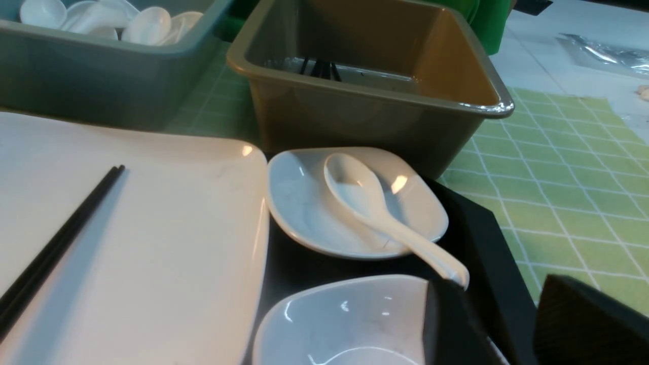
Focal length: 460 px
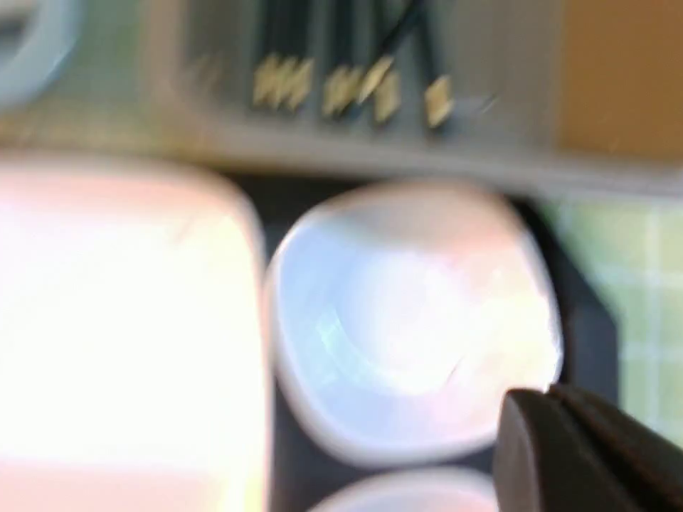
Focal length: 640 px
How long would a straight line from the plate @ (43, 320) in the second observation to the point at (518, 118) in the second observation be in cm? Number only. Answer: 25.7
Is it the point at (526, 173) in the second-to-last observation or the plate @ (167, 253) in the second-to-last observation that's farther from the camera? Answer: point at (526, 173) in the second-to-last observation
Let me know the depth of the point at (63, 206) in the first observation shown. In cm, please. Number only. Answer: 31.6
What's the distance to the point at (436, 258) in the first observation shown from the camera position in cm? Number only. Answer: 28.8
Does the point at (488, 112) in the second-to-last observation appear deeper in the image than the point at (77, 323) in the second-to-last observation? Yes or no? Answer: yes
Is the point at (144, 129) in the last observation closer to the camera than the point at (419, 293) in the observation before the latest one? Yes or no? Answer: no
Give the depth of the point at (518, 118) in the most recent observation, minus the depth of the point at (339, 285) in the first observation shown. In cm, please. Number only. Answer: 8.5
